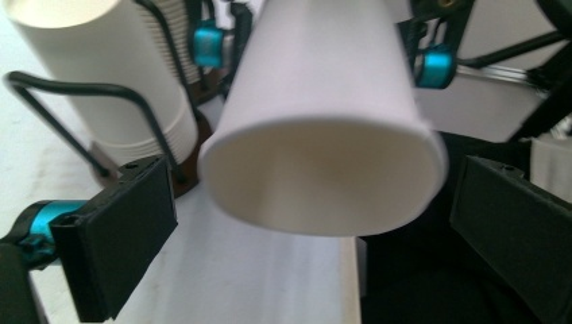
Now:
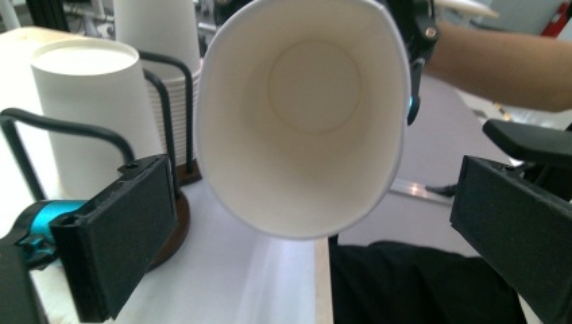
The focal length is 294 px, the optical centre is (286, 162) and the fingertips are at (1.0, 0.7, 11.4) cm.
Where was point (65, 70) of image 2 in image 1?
[50, 24]
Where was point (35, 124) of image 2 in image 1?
[48, 89]
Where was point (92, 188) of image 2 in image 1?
[122, 139]
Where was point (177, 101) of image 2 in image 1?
[175, 17]
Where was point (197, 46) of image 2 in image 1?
out of view
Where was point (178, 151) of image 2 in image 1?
[188, 70]
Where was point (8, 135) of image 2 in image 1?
[27, 99]
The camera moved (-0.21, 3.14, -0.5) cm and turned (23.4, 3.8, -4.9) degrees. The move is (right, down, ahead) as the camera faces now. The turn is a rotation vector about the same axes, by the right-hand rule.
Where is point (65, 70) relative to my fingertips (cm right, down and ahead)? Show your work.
Match in image 1: (50, 24)
Lens distortion: small
With the camera's turn undone = (50, 24) rotated by (-23.4, -3.8, 4.9) degrees = (52, 131)
Parallax in y = 131 - 70 = 61 px
Pixels from centre = 131 - 162 = -31 px
Depth = (focal length × move down - pixels from centre × move ahead) / parallax = (294 × 3.14 - (-31) × (-0.5)) / 61 = (923.16 - 15.5) / 61 = 907.66 / 61 = 14.9 cm
Right of the camera = (x - centre x) × depth / focal length = (65 - 286) × 14.9 / 294 = -11.2 cm
Down from the camera = (y - centre y) × depth / focal length = (70 - 162) × 14.9 / 294 = -4.7 cm
Offset = (right, down, depth) - fingertips = (-11.2, -4.7, 14.9) - (1.0, 0.7, 11.4) = (-12.2, -5.4, 3.5) cm
Between the fingers? no
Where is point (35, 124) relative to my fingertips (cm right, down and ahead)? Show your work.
Match in image 1: (48, 89)
Lens distortion: small
With the camera's turn undone = (48, 89) rotated by (-23.4, -3.8, 4.9) degrees = (24, 189)
Parallax in y = 189 - 124 = 65 px
Pixels from centre = 189 - 162 = 27 px
Depth = (focal length × move down - pixels from centre × move ahead) / parallax = (294 × 3.14 - 27 × (-0.5)) / 65 = (923.16 - (-13.5)) / 65 = 936.66 / 65 = 14.4 cm
Right of the camera = (x - centre x) × depth / focal length = (35 - 286) × 14.4 / 294 = -12.3 cm
Down from the camera = (y - centre y) × depth / focal length = (124 - 162) × 14.4 / 294 = -1.9 cm
Offset = (right, down, depth) - fingertips = (-12.3, -1.9, 14.4) - (1.0, 0.7, 11.4) = (-13.3, -2.6, 3.0) cm
Between the fingers? no
